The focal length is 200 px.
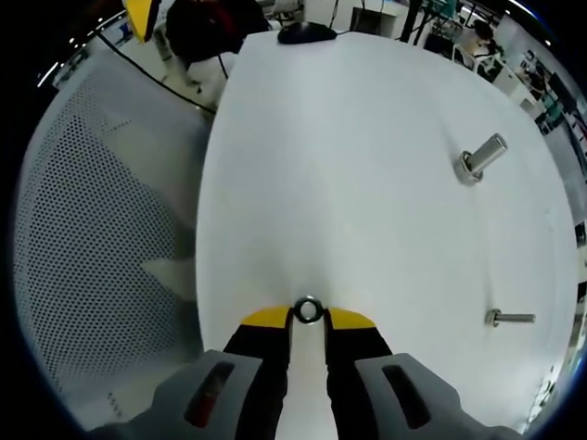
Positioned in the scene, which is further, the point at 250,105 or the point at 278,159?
the point at 250,105

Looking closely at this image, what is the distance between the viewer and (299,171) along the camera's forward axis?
0.150 metres

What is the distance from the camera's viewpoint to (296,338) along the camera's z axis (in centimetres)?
11.4

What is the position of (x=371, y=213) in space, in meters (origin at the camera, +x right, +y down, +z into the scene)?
(0.057, -0.005, 0.137)

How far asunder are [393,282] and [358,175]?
85mm

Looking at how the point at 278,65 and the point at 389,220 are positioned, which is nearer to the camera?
the point at 389,220

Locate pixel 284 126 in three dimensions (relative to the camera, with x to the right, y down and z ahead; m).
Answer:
(-0.009, -0.086, 0.166)

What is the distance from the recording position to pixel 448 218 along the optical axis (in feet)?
0.437

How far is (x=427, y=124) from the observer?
167 millimetres

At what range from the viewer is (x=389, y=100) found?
178mm

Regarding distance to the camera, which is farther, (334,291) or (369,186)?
(369,186)

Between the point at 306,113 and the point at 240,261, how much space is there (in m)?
0.146

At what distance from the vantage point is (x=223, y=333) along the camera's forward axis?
116 mm

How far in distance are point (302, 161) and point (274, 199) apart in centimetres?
3.9

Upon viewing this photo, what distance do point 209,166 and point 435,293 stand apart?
0.214 metres

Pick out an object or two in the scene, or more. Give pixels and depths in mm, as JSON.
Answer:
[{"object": "small washer", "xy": [307, 309], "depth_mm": 119}, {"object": "table", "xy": [367, 182], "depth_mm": 145}]

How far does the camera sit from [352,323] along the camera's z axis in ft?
0.287

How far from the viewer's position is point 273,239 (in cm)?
13.5
